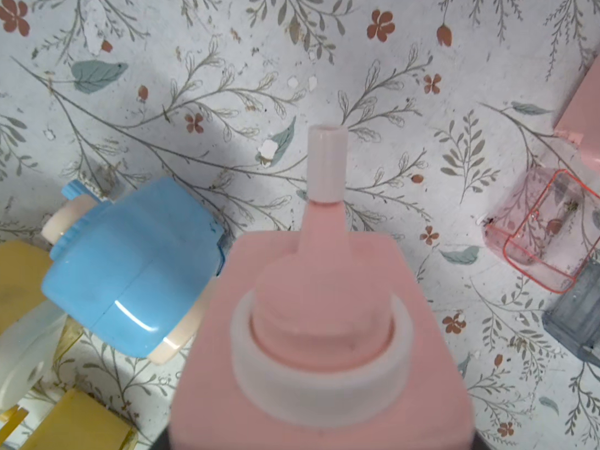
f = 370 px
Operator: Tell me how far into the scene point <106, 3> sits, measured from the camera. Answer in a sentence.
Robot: From the lens, point <106, 3> is about 21.0 cm away.
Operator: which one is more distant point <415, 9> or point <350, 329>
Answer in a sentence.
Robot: Comparing point <415, 9> with point <350, 329>, the object at greater depth is point <415, 9>.
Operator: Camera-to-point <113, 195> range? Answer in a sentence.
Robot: From the lens, point <113, 195> is about 24.1 cm away.
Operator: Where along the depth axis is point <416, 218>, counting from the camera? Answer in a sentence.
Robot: In this image, the depth of point <416, 218> is roughly 24.2 cm.
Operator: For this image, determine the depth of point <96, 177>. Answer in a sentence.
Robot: The depth of point <96, 177> is 23.8 cm.
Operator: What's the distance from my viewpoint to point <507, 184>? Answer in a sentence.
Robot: The z-distance from the camera to point <507, 184> is 23.5 cm.
